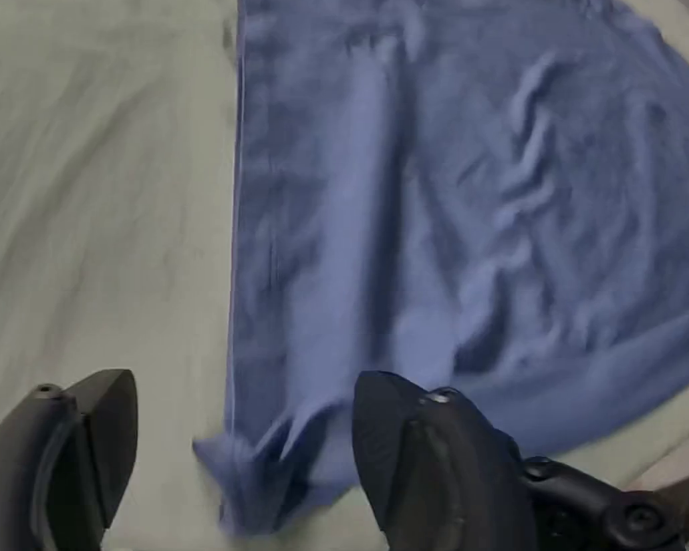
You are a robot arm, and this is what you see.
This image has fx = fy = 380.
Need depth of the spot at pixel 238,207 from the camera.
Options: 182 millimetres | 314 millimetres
182 millimetres
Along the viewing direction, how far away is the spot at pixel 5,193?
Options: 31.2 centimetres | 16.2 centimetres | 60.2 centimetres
16.2 centimetres
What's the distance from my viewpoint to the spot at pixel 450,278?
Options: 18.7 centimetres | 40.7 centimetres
18.7 centimetres
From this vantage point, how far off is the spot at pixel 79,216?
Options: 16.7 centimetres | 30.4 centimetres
16.7 centimetres
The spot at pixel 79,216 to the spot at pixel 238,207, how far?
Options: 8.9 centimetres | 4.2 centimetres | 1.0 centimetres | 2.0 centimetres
8.9 centimetres
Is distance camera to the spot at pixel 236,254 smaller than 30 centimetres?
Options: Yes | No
Yes
